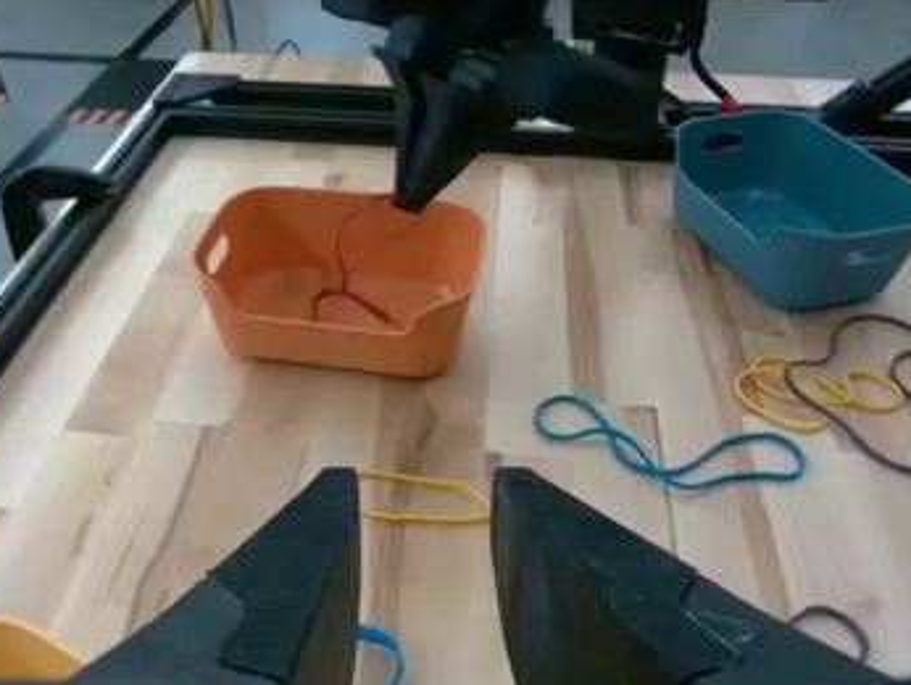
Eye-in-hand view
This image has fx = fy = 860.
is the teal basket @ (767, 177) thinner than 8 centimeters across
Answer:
No
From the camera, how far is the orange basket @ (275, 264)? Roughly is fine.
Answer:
54 centimeters
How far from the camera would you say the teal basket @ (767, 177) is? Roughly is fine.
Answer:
60 centimeters
